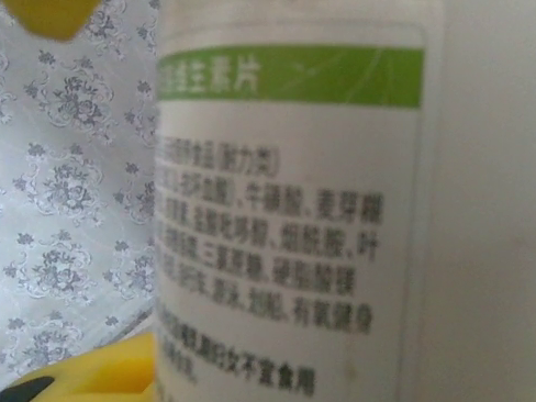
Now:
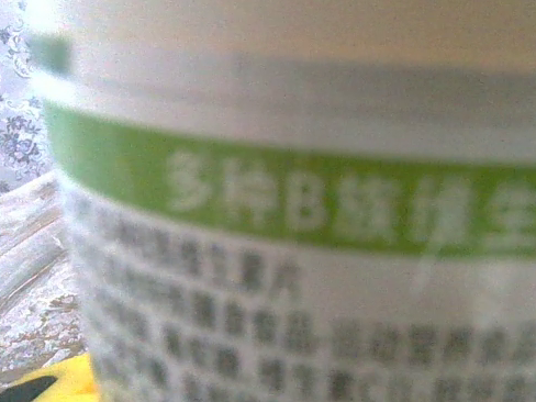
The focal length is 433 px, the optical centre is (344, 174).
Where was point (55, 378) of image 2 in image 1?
on the gripper
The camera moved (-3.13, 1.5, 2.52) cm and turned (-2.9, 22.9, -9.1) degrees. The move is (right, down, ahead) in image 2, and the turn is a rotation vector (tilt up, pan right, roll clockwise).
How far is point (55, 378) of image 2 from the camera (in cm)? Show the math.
In image 1: it moves with the camera, so can't triangulate
Estimated depth ≈ 6.3 cm
